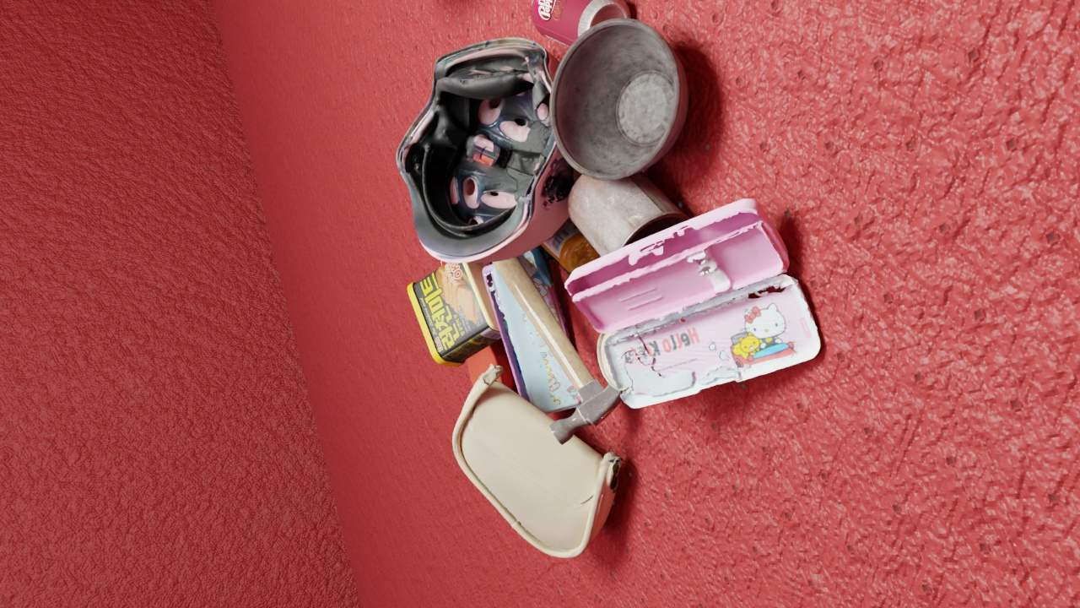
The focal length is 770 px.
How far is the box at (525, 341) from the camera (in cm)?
103.5
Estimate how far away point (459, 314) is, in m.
1.055
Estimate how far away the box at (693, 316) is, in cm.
69.6
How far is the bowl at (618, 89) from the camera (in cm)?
73.6
